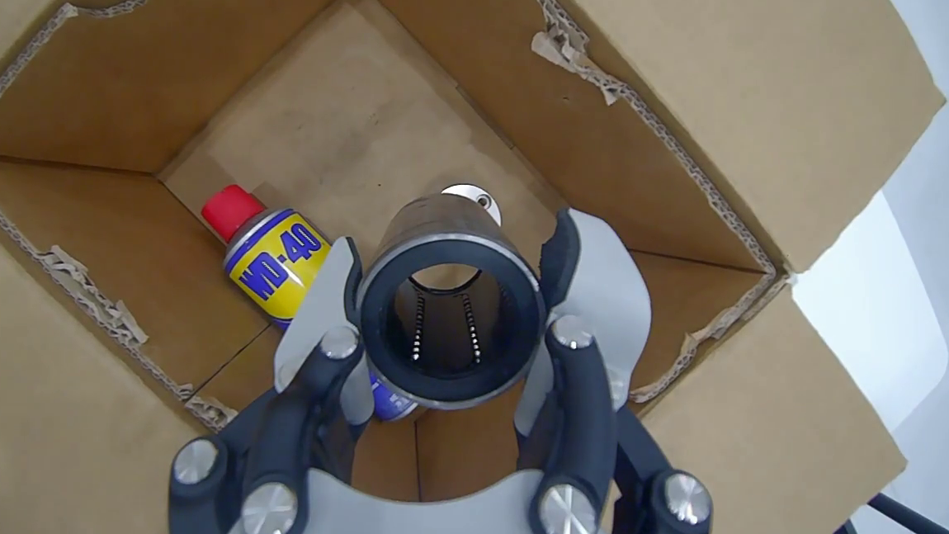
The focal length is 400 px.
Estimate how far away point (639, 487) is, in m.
0.073
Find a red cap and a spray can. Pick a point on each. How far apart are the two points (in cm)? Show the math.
Red cap: at (231, 207), depth: about 26.3 cm
Spray can: at (275, 252), depth: about 25.0 cm
Offset across the image: about 4.6 cm
Depth offset = 26.3 - 25.0 = 1.3 cm
Straight-line distance = sqrt(offset across the image^2 + depth offset^2) = sqrt(4.6^2 + 1.3^2) = 4.8 cm
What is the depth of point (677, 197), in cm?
19.0
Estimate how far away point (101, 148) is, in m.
0.233
